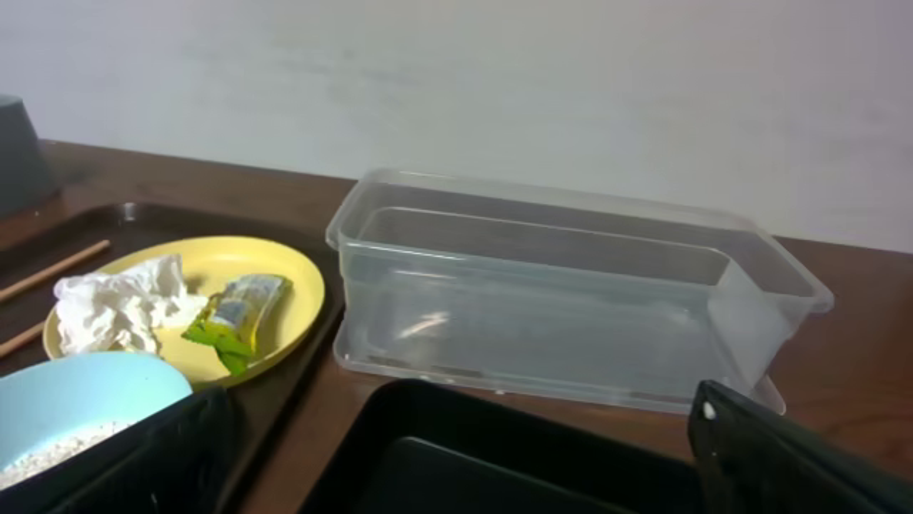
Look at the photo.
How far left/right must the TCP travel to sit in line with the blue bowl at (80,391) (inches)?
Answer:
Left by 8 inches
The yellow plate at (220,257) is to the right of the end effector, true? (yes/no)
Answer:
No
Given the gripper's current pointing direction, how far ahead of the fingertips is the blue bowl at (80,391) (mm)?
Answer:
125 millimeters
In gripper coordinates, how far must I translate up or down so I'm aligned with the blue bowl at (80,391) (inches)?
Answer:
Down by 4 inches
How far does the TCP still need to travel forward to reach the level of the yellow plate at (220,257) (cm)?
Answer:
30 centimeters
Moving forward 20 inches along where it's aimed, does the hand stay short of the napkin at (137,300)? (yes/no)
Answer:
No
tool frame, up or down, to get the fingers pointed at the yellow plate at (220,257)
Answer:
Down
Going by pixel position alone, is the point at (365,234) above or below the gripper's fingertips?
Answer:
Above
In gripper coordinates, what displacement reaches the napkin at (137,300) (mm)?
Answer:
Left by 229 millimeters; down by 97 millimeters; forward by 215 millimeters
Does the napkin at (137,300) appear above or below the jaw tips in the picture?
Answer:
Above
